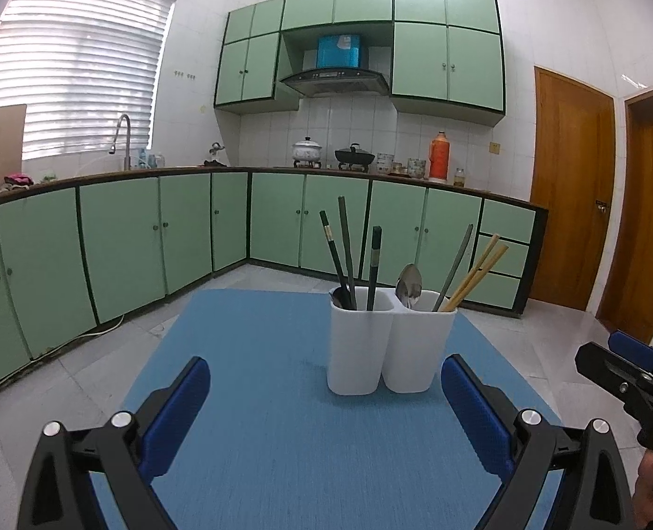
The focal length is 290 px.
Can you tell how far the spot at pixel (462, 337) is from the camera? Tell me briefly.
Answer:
In camera coordinates, the spot at pixel (462, 337) has a depth of 48.7 centimeters.
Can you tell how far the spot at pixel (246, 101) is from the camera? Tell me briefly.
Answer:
In camera coordinates, the spot at pixel (246, 101) has a depth of 207.1 centimeters.
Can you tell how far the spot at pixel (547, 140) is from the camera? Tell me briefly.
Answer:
In camera coordinates, the spot at pixel (547, 140) has a depth of 167.5 centimeters.
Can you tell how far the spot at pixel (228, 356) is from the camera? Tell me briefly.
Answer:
In camera coordinates, the spot at pixel (228, 356) has a depth of 39.0 centimeters.
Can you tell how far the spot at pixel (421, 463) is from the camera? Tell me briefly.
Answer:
In camera coordinates, the spot at pixel (421, 463) has a depth of 23.5 centimeters.
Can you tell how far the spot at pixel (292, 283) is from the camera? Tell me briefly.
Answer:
In camera coordinates, the spot at pixel (292, 283) has a depth of 201.2 centimeters.
